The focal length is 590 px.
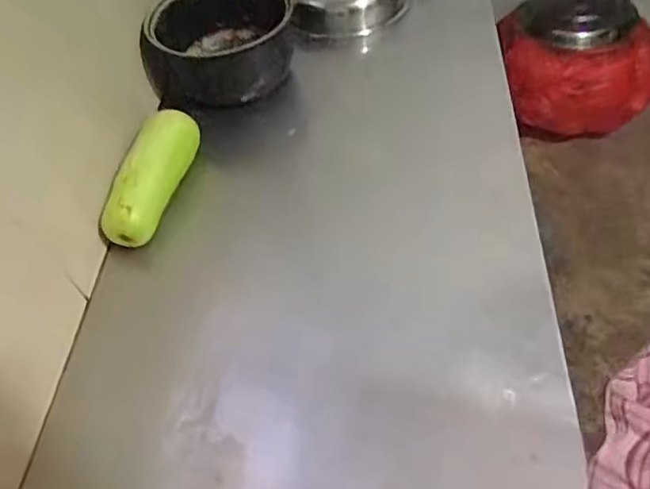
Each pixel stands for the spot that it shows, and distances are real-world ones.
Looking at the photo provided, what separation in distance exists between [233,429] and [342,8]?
0.684 meters

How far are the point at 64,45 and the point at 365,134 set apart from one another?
0.493 meters

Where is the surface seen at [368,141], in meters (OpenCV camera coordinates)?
(0.077, -0.182, 1.044)

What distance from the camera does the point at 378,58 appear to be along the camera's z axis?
1.028m

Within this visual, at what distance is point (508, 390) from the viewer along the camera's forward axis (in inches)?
23.51

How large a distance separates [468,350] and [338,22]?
61.9cm

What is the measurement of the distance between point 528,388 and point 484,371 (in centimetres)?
4.5

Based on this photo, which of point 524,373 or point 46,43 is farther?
point 46,43

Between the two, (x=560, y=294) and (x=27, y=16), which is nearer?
(x=560, y=294)

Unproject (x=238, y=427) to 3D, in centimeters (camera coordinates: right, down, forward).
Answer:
(-10.7, 22.5, 72.4)

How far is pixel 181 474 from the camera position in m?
0.554

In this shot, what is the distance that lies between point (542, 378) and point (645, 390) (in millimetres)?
294

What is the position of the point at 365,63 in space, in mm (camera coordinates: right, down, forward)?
(70, -310, 1005)

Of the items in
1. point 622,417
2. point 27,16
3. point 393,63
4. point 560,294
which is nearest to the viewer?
point 622,417

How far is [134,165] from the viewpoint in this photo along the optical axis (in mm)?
784

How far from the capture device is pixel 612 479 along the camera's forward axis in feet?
1.001

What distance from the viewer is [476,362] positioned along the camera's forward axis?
60.7 centimetres

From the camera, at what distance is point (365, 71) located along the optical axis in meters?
1.003

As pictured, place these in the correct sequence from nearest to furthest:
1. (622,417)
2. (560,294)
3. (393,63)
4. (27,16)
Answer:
(622,417) < (560,294) < (27,16) < (393,63)

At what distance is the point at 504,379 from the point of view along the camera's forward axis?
0.602m

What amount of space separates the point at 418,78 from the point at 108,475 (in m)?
0.817

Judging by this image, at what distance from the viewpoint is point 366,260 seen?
2.668ft

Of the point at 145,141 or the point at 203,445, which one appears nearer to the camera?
the point at 203,445
